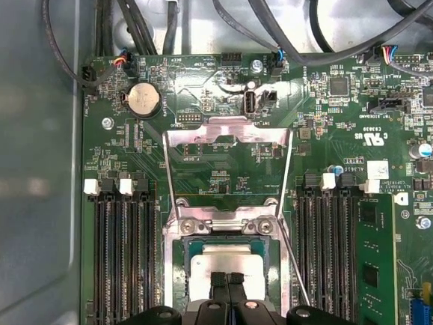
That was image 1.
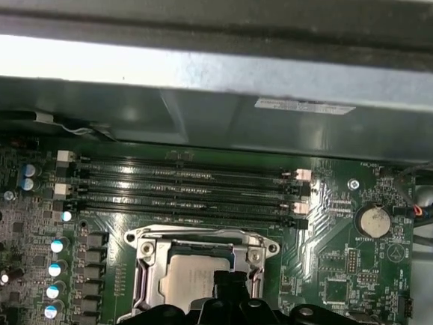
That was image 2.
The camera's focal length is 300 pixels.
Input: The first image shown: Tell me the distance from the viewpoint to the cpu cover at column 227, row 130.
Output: Along the camera's viewing axis, the cpu cover at column 227, row 130 is 18.2cm out.
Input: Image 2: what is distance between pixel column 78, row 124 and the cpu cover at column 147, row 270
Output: From pixel column 78, row 124 to the cpu cover at column 147, row 270 it is 10.0cm.
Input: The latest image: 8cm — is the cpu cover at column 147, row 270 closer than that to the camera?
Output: No
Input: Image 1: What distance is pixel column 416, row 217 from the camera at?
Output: From where the picture was taken, pixel column 416, row 217 is about 18.2cm away.
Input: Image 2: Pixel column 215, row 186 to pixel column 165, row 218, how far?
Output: The straight-line distance between pixel column 215, row 186 and pixel column 165, row 218 is 3.9cm.
